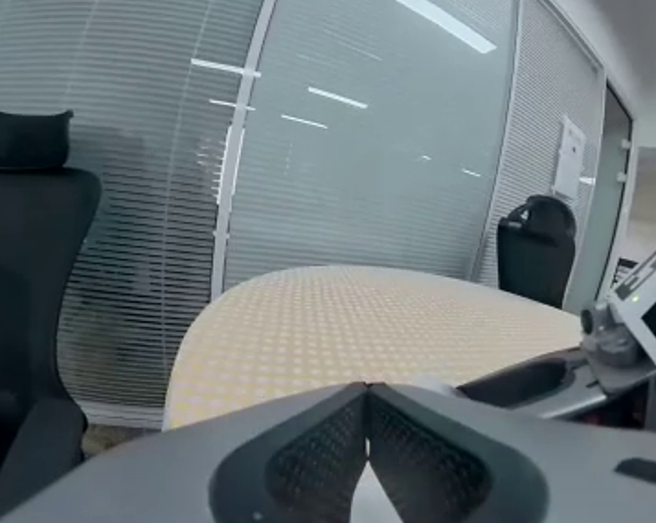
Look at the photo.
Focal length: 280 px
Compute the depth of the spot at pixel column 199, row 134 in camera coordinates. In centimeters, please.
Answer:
73.0 centimeters.
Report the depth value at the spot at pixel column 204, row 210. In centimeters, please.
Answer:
79.6 centimeters.
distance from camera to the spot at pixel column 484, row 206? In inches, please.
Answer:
43.9 inches.
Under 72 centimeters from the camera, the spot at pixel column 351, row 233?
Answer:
No.
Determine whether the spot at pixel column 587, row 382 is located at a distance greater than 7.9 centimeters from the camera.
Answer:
Yes.
